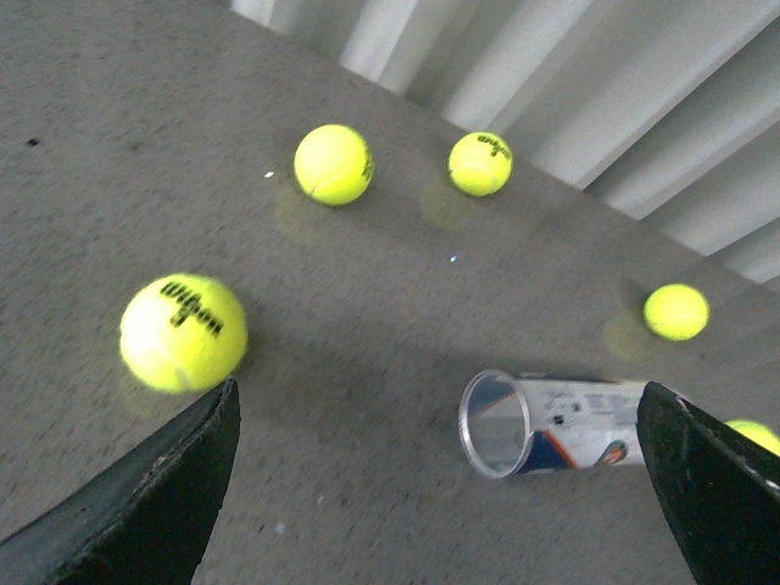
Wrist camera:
Operator: Would you say the tennis ball at (x=183, y=341) is less than 0.3 metres from the gripper's fingertips? Reply YES or NO.
Robot: YES.
